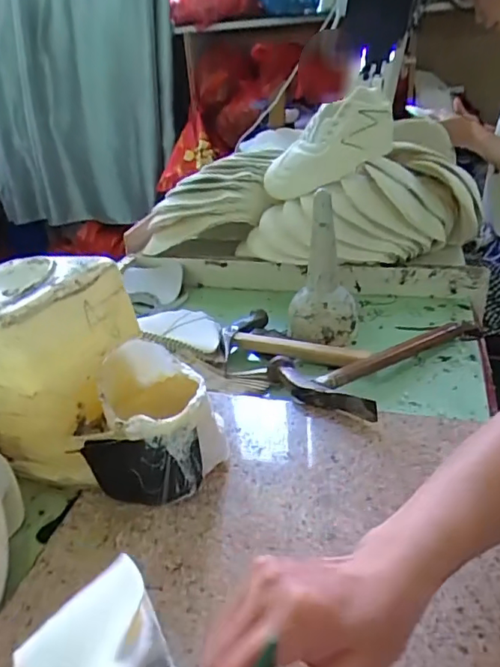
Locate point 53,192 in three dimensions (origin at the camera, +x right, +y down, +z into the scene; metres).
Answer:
(-0.777, -0.555, 2.102)

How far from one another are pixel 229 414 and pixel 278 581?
0.974 ft

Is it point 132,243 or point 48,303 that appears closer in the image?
point 48,303

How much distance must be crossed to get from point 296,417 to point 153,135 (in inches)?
72.85

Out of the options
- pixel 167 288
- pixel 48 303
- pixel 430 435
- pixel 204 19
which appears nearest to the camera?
pixel 48 303

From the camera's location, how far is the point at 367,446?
479 millimetres

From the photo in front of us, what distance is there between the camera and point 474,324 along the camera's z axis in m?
0.684

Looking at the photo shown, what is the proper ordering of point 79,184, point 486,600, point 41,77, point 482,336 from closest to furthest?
point 486,600 < point 482,336 < point 41,77 < point 79,184

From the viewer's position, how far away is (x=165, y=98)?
79.99 inches

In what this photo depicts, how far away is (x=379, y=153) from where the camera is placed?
0.744 m

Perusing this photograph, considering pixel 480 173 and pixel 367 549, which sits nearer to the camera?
pixel 367 549

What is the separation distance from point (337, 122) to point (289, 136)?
2.315 feet

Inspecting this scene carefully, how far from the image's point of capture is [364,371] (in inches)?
22.60

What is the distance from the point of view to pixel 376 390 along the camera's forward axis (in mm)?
580

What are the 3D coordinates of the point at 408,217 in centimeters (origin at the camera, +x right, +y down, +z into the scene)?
(22.1, -16.1, 74.1)

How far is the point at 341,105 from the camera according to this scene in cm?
73.4

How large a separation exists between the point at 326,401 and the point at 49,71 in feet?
6.130

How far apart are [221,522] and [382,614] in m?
0.194

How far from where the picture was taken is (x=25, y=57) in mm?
1856

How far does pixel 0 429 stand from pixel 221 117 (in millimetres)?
1616

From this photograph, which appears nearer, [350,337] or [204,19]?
[350,337]

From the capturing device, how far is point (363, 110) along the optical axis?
735mm

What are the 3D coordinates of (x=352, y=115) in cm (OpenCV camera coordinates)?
(14.1, -29.9, 72.9)
